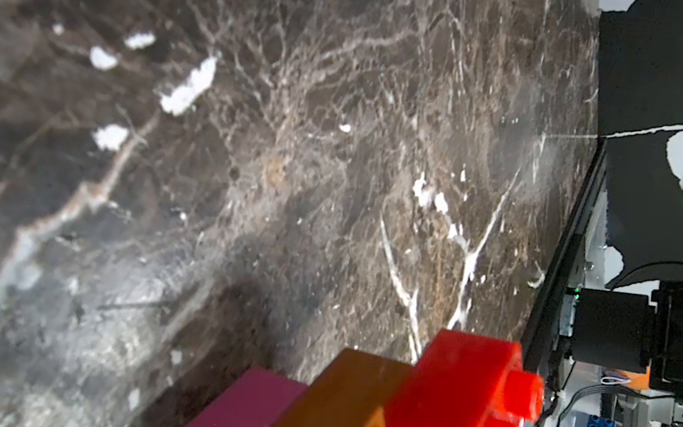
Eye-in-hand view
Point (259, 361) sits 11.9 cm from the camera.
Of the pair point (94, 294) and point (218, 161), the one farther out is point (218, 161).
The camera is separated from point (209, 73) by 10.4 cm.
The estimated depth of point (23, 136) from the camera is 7.1 cm.
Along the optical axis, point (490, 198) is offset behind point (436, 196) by 6.4 cm.
